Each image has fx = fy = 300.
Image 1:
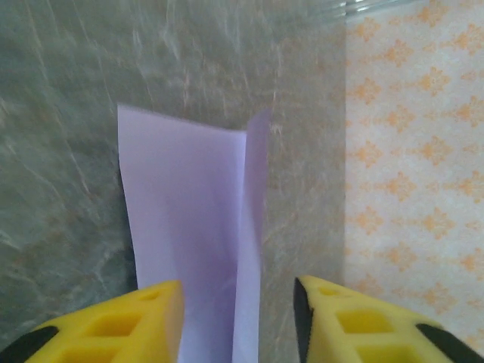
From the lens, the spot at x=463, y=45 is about 573 millimeters away.
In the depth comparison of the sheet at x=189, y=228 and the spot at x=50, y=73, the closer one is the spot at x=50, y=73.
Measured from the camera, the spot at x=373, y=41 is 658 millimeters away.
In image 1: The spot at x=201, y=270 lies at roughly 163 millimeters from the camera.
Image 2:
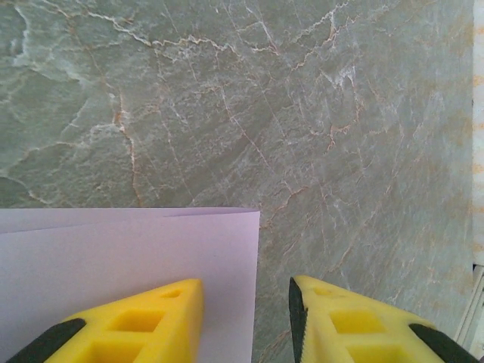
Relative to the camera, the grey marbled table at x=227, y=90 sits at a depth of 106 millimeters.
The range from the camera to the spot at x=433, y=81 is 273 millimeters.
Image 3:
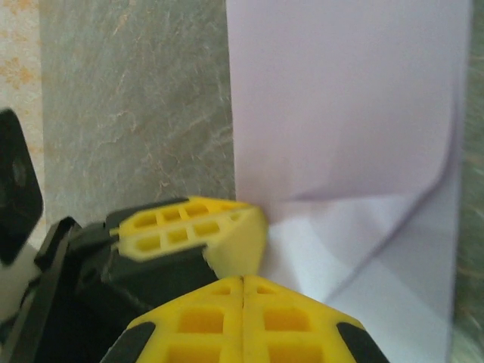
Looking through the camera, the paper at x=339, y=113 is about 115 millimeters away.
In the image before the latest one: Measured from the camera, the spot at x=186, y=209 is 96 millimeters away.
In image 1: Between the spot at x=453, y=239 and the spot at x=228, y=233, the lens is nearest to the spot at x=228, y=233.
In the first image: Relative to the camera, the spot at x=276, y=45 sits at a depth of 268 millimeters.
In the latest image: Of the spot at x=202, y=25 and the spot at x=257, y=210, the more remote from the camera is the spot at x=202, y=25.
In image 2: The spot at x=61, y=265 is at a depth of 71 millimeters.
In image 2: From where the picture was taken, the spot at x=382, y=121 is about 199 millimeters away.
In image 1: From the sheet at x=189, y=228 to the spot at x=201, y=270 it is 26 millimeters.
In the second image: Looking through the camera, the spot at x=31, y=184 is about 67 millimeters away.
